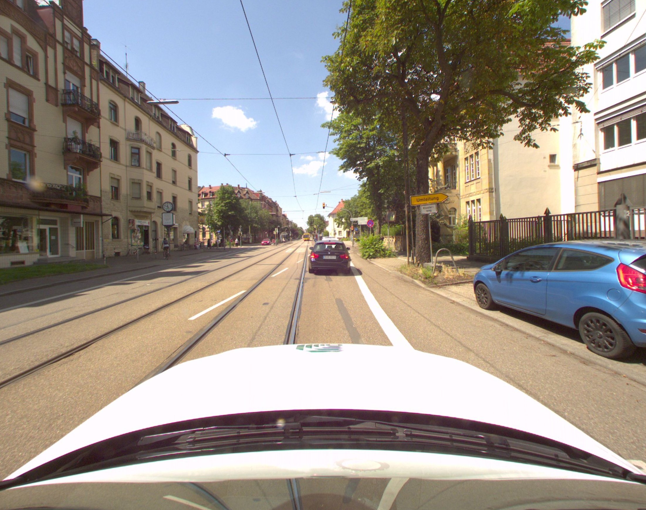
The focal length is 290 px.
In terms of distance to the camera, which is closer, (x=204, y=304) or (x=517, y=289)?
(x=517, y=289)

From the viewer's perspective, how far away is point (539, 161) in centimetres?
2299

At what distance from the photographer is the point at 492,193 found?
75.4 feet

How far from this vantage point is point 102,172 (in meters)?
23.2

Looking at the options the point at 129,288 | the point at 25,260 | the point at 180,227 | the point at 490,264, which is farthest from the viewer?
the point at 180,227

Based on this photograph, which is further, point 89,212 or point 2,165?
point 89,212

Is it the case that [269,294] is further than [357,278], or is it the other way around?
[357,278]

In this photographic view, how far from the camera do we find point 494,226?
44.7ft

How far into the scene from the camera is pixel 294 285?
9.26 m

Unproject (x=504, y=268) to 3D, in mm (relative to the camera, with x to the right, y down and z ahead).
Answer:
(3567, 244, 5764)

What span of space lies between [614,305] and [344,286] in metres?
6.12

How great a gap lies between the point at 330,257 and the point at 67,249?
20581mm

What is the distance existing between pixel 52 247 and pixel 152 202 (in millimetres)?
10580

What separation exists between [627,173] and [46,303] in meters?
22.5

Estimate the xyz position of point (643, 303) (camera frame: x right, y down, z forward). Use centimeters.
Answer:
(376, 55, 350)

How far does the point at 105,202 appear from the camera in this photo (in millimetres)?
23732

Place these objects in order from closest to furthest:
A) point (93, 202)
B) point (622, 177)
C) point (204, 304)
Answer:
point (204, 304), point (622, 177), point (93, 202)

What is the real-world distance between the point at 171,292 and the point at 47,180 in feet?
59.6

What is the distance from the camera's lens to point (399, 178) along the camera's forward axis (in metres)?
21.6

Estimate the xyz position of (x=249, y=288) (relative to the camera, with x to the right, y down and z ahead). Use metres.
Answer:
(-2.30, 1.01, 8.96)

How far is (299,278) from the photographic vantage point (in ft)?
35.6

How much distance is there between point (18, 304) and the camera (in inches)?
292

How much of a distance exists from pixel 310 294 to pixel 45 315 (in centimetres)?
594
